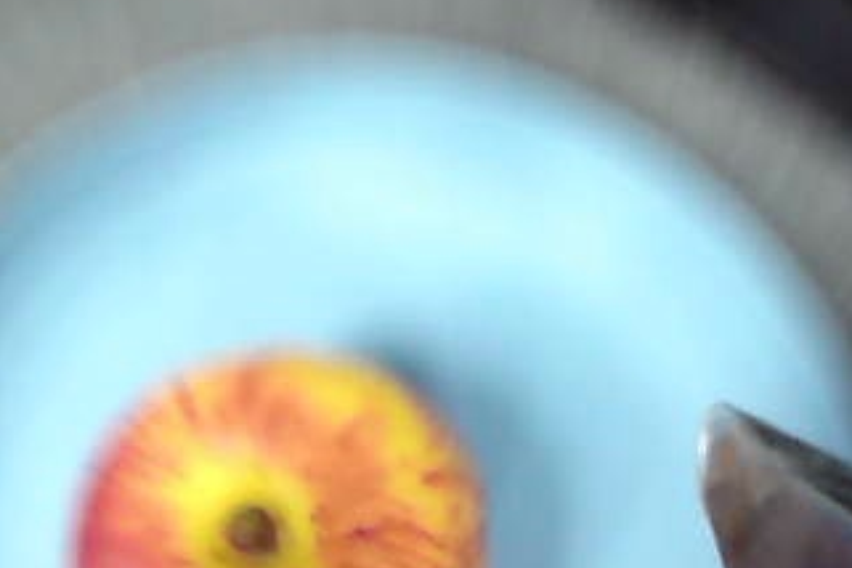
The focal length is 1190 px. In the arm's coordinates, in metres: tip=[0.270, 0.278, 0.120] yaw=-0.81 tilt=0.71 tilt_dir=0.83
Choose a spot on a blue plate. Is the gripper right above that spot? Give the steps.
Blue plate: at (556, 322)
Where the gripper would land: (323, 484)
Gap right in the image ≈ 0.046 m
Gap up in the image ≈ 0.041 m
Image right, in the arm's axes = (cos(yaw), sin(yaw)) = (cos(-0.81), sin(-0.81)) = (0.689, -0.724)
Image up, in the arm's axes = (-sin(yaw), cos(yaw)) = (0.724, 0.689)
Move = gap right × image right + gap up × image up = 0.046 × (0.689, -0.724) + 0.041 × (0.724, 0.689) = (0.061, -0.005) m
New position = tip + move = (0.270, 0.278) + (0.061, -0.005) = (0.331, 0.273) m
Distance to move = √(0.061² + (-0.005)²) = 0.061 m
Lined up (within 0.02 m)? 0.061 ≥ 0.02, so no
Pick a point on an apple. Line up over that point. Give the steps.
Apple: at (277, 561)
Where the gripper would land: (323, 484)
Gap right in the image ≈ -0.008 m
Gap up in the image ≈ -0.011 m
Image right, in the arm's axes = (cos(yaw), sin(yaw)) = (cos(-0.81), sin(-0.81)) = (0.689, -0.724)
Image up, in the arm's axes = (-sin(yaw), cos(yaw)) = (0.724, 0.689)
Move = gap right × image right + gap up × image up = -0.008 × (0.689, -0.724) + (-0.011) × (0.724, 0.689) = (-0.013, -0.002) m
New position = tip + move = (0.270, 0.278) + (-0.013, -0.002) = (0.257, 0.276) m
Distance to move = √((-0.013)² + (-0.002)²) = 0.013 m
Lined up before moving (within 0.02 m)? 0.013 < 0.02, so yes
